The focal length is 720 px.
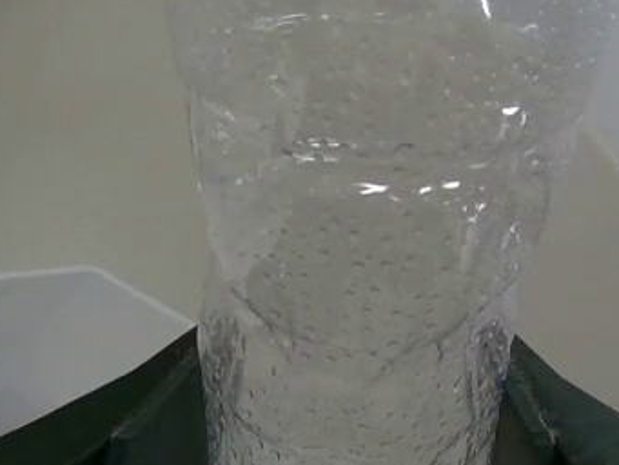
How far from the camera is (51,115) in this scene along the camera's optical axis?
2.093 ft

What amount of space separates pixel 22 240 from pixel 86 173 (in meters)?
0.10

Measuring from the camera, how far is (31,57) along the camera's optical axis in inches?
24.61

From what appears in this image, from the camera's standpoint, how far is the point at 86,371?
460 mm

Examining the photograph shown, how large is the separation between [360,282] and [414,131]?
2.3 cm

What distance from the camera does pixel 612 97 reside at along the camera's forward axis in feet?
3.52

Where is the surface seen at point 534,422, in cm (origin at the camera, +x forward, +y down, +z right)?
(8.7, 2.4, 2.9)

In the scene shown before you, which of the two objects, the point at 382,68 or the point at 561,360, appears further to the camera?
the point at 561,360

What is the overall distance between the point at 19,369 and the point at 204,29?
0.38 m

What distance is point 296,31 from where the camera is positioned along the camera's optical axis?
0.329 ft

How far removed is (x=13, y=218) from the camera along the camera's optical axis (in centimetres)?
67.6

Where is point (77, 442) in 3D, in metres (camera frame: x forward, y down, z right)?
(0.085, 0.024, -0.027)

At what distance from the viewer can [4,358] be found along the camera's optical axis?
0.42 meters

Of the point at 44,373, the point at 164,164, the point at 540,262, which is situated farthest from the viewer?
the point at 164,164

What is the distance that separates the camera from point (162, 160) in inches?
24.92

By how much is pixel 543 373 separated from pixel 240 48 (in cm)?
6.7

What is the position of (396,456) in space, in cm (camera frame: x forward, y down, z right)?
(10.9, 3.5, 1.4)

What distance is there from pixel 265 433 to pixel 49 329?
1.143 feet

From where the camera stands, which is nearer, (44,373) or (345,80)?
(345,80)

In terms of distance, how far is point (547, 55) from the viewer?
100mm

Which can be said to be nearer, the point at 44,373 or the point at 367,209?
the point at 367,209

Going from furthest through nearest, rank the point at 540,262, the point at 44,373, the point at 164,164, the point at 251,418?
1. the point at 164,164
2. the point at 540,262
3. the point at 44,373
4. the point at 251,418

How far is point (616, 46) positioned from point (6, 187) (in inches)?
34.35
